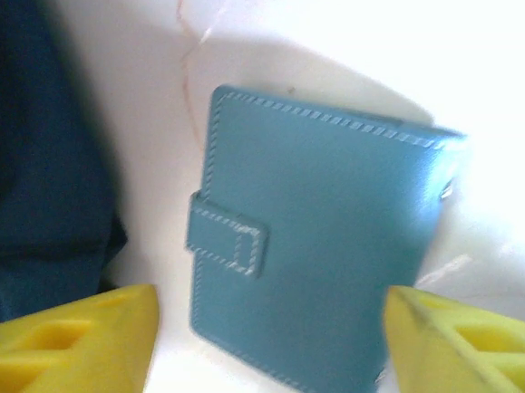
Question: Horizontally in the photo, is the path from the bag at 34,139 to the teal wallet to the right or to the left?
Answer: Right

Question: which way does the bag at 34,139 move in the image to get to the teal wallet, up or down?
Answer: Down

